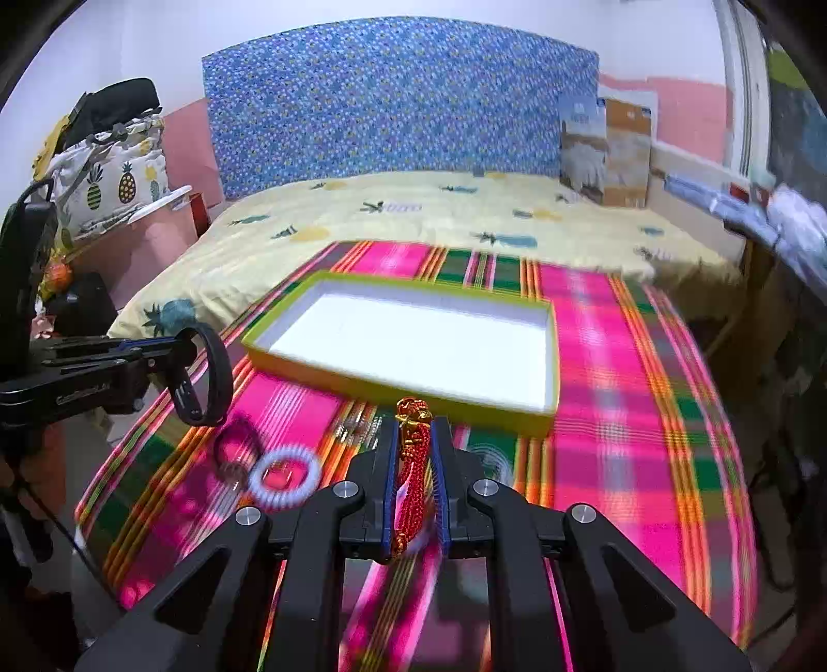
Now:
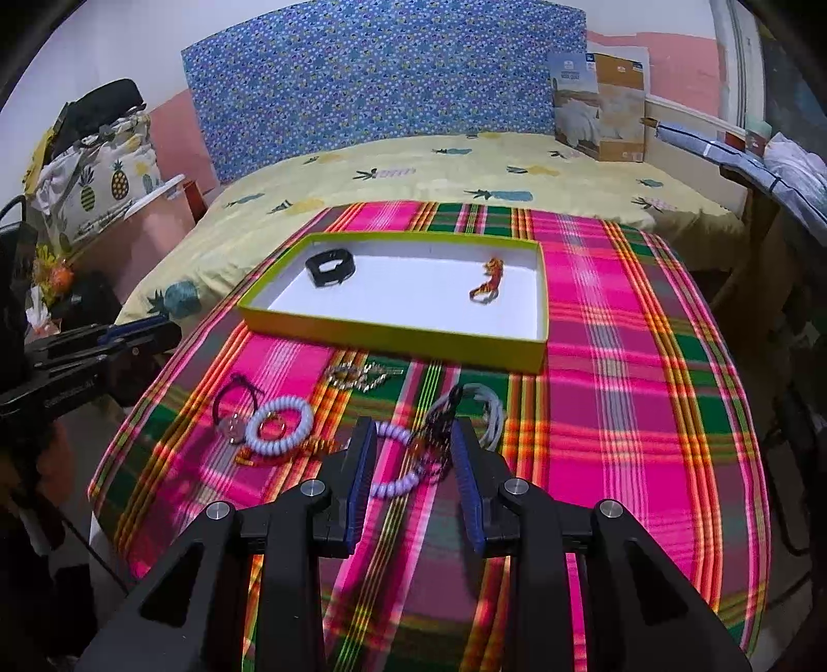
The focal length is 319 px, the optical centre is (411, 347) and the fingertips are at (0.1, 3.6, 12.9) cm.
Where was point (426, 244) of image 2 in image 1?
[437, 295]
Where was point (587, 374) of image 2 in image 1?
[591, 436]
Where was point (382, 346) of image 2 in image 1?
[391, 402]
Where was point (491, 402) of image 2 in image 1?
[500, 466]
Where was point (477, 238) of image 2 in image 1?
[488, 294]
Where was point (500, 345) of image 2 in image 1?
[513, 411]
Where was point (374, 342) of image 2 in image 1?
[383, 397]
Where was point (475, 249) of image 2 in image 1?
[486, 305]
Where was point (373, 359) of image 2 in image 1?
[382, 414]
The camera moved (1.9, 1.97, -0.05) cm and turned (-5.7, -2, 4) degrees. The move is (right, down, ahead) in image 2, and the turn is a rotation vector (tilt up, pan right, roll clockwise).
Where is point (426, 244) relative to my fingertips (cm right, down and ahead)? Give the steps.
Same point in image 1: (437, 295)
Lens distortion: small
Corrected for the turn = (437, 295) rotated by (5.7, 2, -4) degrees = (444, 259)
Disparity in x = 444 - 426 = 18 px
Pixels from centre = 444 - 411 = 33 px
Depth = (focal length × move right - pixels from centre × move ahead) / disparity = (319 × 1.9 - 33 × (-0.05)) / 18 = (606.1 - (-1.65)) / 18 = 607.75 / 18 = 33.8 cm
Right of the camera ≈ 1.6 cm
Down from the camera ≈ -11.3 cm
From the fingertips = (right, down, depth) - fingertips = (1.6, -11.3, 33.8) - (0.1, 3.6, 12.9) = (1.5, -14.9, 20.9) cm
If I closed now, would that point be between the fingertips? no
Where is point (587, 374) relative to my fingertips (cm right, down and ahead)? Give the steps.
Same point in image 1: (591, 436)
Lens distortion: too large to triangulate
Depth by eye ≈ 22.0 cm
Right of the camera ≈ 13.7 cm
Down from the camera ≈ 2.1 cm
From the fingertips = (right, down, depth) - fingertips = (13.7, 2.1, 22.0) - (0.1, 3.6, 12.9) = (13.6, -1.5, 9.1) cm
If I closed now, would that point be between the fingertips? no
